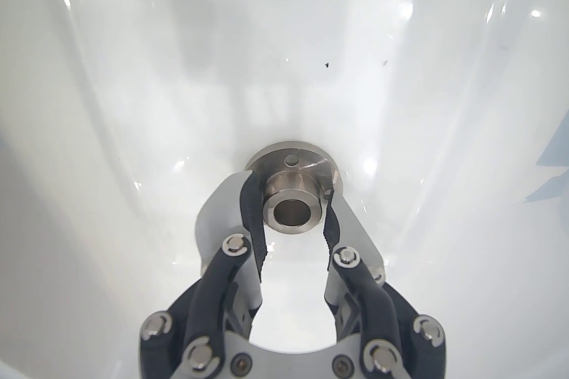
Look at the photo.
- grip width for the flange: 4.2 cm.
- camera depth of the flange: 12.5 cm.
